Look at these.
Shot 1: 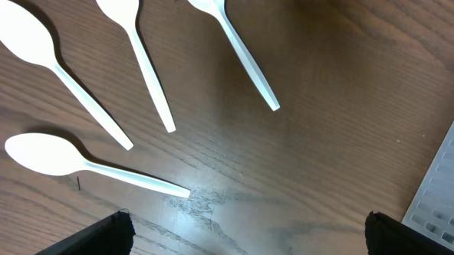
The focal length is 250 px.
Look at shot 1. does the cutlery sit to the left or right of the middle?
left
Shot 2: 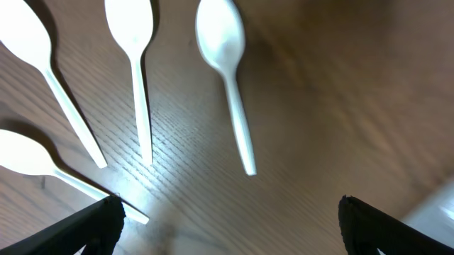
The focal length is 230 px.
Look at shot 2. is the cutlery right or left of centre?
left
